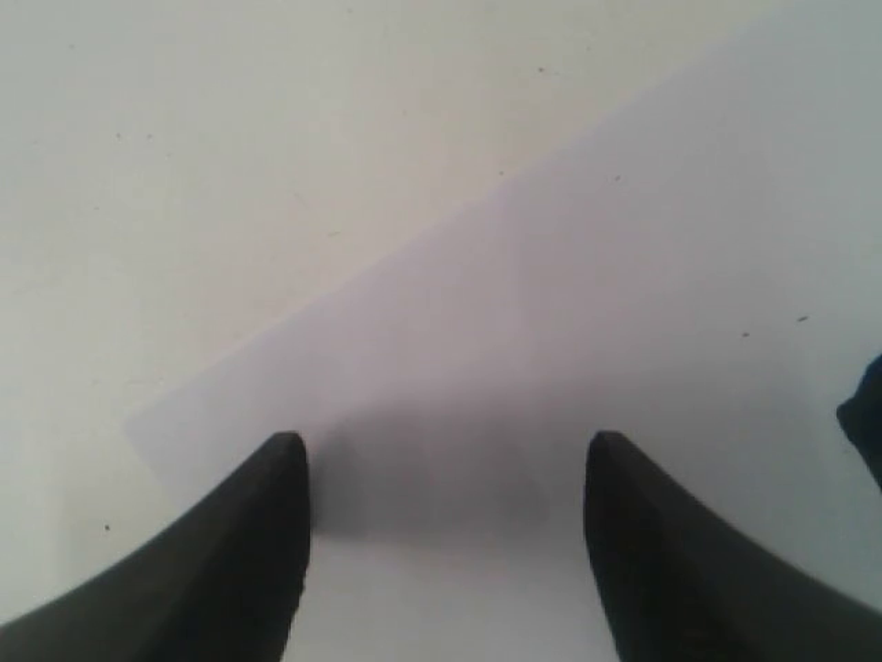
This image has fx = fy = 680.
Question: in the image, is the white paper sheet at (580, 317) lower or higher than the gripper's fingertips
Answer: Higher

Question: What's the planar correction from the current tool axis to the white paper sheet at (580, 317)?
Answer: Right: 2.7 centimetres, up: 2.0 centimetres

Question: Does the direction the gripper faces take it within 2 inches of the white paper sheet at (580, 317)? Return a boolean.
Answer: True

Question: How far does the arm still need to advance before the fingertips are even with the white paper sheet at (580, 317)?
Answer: About 2.7 centimetres

